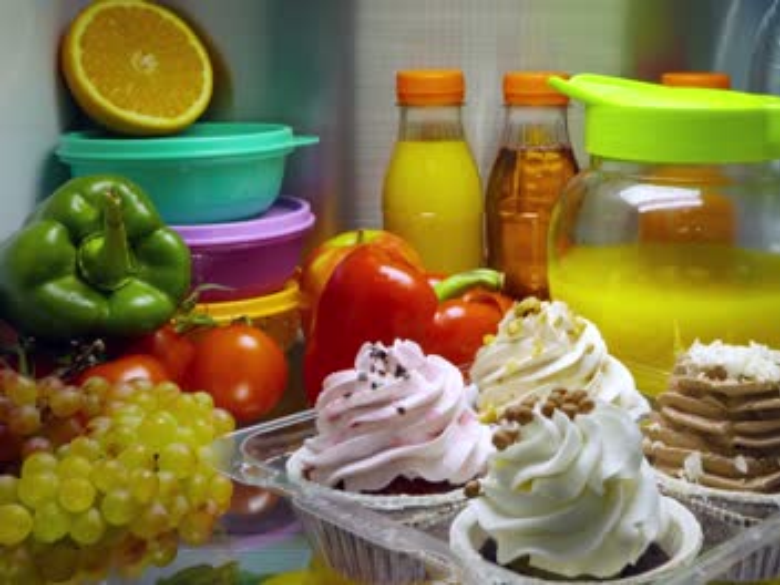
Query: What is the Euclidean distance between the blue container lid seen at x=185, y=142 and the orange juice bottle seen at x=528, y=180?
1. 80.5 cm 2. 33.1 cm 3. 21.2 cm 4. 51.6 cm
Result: 3
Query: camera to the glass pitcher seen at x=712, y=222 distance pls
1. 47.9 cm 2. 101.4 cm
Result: 2
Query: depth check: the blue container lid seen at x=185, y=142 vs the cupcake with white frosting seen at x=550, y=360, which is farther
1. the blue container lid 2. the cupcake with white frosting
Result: 1
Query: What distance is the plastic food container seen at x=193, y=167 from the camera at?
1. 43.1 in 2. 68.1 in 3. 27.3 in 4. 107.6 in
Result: 1
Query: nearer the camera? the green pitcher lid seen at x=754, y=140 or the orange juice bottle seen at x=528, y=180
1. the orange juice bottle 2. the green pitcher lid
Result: 2
